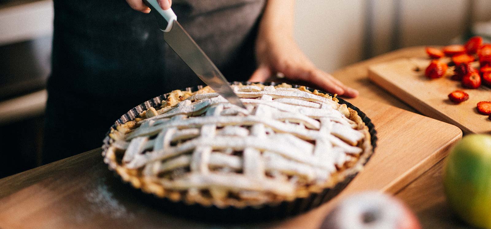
The longest visible dimension of the pie is 27.5 centimeters.
